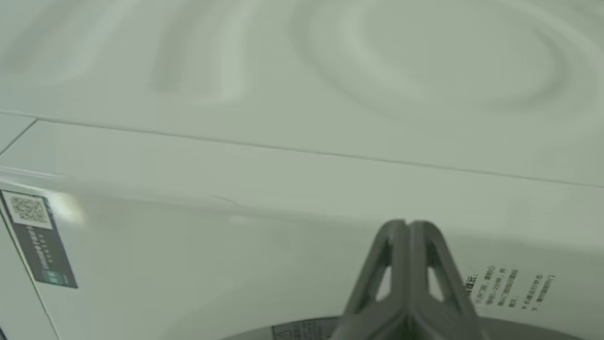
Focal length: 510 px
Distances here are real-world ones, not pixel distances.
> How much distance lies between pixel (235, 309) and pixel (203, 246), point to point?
Just about 0.050 m.
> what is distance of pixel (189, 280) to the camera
About 0.293 m.
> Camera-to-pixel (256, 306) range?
Looks like 0.295 m.
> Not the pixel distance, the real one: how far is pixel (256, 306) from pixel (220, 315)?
My estimate is 0.026 m.
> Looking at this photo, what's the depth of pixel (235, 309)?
It's roughly 0.301 m from the lens.
